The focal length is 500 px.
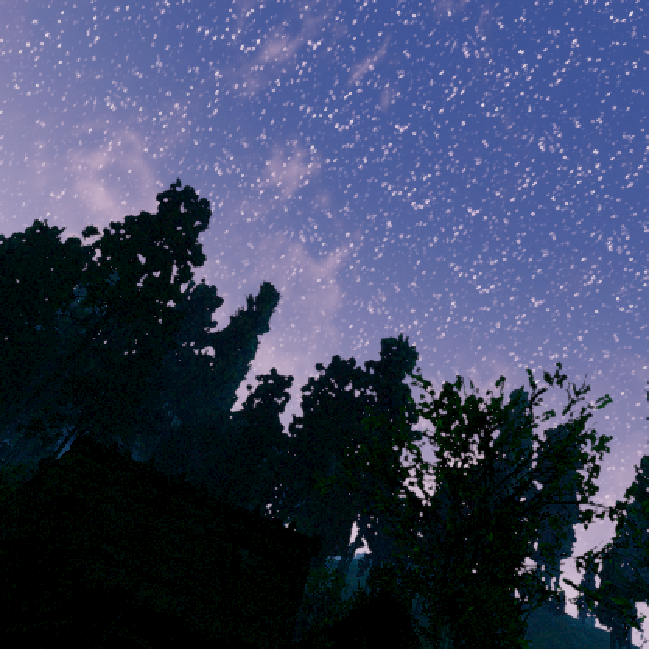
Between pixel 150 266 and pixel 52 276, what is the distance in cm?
1644

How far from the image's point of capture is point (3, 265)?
8008 centimetres

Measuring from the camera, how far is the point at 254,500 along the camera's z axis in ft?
273

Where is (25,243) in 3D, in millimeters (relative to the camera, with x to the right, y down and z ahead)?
(-45288, -12925, 82047)

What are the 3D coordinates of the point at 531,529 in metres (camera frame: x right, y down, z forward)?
(9.44, 9.22, 22.31)

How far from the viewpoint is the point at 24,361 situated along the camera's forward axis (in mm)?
79244

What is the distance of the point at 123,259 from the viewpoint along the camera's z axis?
75970mm

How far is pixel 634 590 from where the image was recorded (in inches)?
2761

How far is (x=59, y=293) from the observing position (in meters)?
71.5

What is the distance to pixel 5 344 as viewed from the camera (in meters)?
74.3

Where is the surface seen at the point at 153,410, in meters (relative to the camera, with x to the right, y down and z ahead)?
(-26.83, 13.25, 85.18)

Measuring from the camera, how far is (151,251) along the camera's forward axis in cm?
7610

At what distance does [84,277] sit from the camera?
242ft
